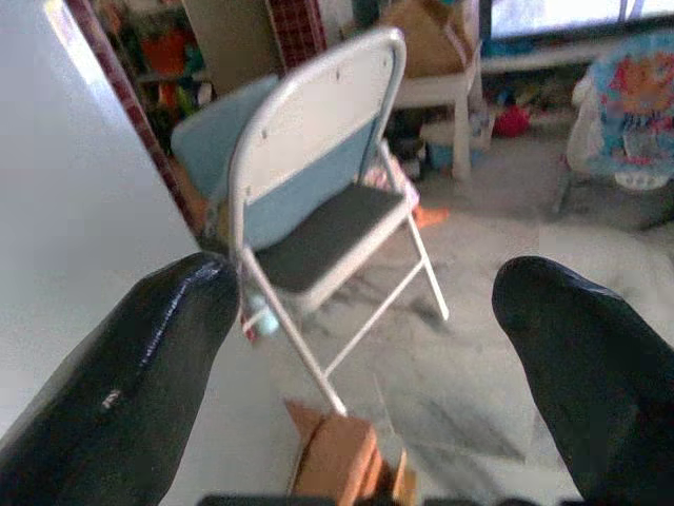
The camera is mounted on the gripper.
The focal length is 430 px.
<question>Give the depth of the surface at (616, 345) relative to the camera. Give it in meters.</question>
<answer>0.067 m</answer>
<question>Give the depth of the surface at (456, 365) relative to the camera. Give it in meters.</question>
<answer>0.999 m</answer>
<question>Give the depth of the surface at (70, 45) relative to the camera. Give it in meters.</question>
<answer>0.325 m</answer>
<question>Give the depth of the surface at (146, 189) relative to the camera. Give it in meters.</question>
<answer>0.391 m</answer>
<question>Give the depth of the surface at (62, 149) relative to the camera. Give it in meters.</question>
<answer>0.316 m</answer>
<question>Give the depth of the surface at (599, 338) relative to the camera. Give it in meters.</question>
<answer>0.070 m</answer>
